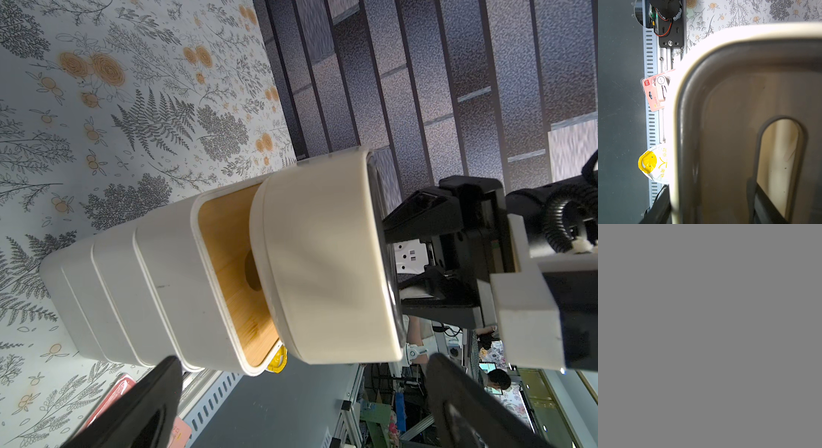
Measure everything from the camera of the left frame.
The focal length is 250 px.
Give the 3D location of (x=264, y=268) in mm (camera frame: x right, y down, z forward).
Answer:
(-18, 22, 134)

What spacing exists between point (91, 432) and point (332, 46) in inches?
34.14

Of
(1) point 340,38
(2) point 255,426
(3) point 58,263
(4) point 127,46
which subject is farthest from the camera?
(1) point 340,38

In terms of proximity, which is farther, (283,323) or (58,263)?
(58,263)

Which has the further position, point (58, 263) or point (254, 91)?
point (254, 91)

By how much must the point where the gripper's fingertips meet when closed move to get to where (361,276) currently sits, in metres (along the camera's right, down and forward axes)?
(0.027, -0.027, 0.020)

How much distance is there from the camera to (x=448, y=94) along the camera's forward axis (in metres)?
0.642

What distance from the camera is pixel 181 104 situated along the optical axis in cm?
44.5

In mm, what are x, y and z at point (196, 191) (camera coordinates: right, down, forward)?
(-180, -55, 446)

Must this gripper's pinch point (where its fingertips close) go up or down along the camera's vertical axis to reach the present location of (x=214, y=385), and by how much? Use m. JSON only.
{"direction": "down", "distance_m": 0.197}

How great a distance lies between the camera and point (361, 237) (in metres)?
0.112

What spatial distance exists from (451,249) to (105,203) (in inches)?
15.31

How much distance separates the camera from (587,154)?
562 mm

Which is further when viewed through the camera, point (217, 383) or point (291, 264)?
point (217, 383)

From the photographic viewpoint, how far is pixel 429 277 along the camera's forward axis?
0.222 m

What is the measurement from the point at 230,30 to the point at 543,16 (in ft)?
2.280

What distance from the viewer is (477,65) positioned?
1.979 ft

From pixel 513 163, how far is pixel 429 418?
329.8 cm

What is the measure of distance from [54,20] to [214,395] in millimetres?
524

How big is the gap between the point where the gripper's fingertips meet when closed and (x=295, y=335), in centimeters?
4.2

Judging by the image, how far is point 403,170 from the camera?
0.738m

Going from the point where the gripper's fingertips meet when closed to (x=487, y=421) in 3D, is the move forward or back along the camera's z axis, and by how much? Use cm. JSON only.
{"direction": "back", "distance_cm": 3.0}

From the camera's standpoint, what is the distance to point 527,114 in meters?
0.588

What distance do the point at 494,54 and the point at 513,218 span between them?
2.110 feet

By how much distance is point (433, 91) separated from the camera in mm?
654

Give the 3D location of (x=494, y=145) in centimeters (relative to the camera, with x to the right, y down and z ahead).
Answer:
(49.5, -18.5, 63.0)

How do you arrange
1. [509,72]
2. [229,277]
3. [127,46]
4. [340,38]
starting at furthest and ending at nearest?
[340,38] → [509,72] → [127,46] → [229,277]
